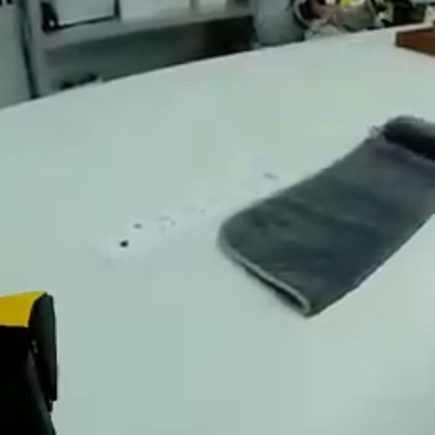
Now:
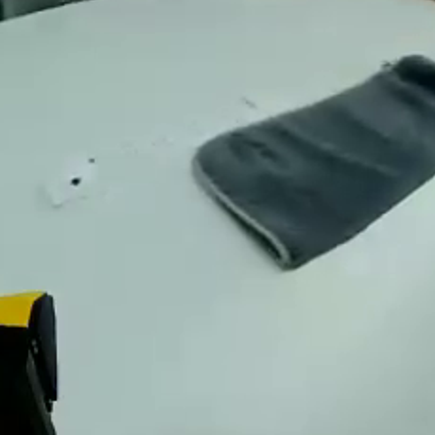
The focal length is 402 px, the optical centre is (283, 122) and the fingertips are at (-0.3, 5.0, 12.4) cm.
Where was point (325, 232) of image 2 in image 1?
[338, 283]
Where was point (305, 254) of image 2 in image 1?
[322, 302]
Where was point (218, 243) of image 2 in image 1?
[244, 298]
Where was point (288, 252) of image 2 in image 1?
[308, 302]
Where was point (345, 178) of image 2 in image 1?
[349, 237]
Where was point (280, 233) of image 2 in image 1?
[301, 287]
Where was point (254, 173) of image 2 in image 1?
[271, 240]
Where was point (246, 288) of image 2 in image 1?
[266, 340]
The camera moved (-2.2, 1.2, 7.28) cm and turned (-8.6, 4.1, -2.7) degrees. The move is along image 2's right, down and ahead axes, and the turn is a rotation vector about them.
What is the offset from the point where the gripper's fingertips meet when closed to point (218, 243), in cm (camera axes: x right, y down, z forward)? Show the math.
Match in image 1: (244, 298)
Lens distortion: too large to triangulate
Depth by eye ~ 29.6 cm
Right of the camera ~ -5.0 cm
Down from the camera ~ 9.2 cm
From the fingertips = (right, down, depth) - fingertips = (-5.0, 9.2, 29.6) - (-0.3, 5.0, 12.4) = (-4.7, 4.2, 17.2) cm
Between the fingers? no
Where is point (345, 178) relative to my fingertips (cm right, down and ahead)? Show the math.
Match in image 1: (349, 237)
Lens distortion: small
Without the rotation = (349, 237) rotated by (8.6, -4.1, 2.7) degrees = (314, 175)
Parallax in x = 314 - 345 = -31 px
Pixels from centre = 314 - 283 = 31 px
Depth = (focal length * move right - pixels from centre * move ahead) / parallax = (402 * (-2.2) - 31 * 7.28) / (-31) = (-884.4 - 225.68) / (-31) = -1110.08 / (-31) = 35.8 cm
Right of the camera = (x - centre x) * depth / focal length = (345 - 283) * 35.8 / 402 = 5.5 cm
Down from the camera = (y - centre y) * depth / focal length = (178 - 122) * 35.8 / 402 = 5.0 cm
From the fingertips = (right, down, depth) - fingertips = (5.5, 5.0, 35.8) - (-0.3, 5.0, 12.4) = (5.8, 0.0, 23.4) cm
Between the fingers? no
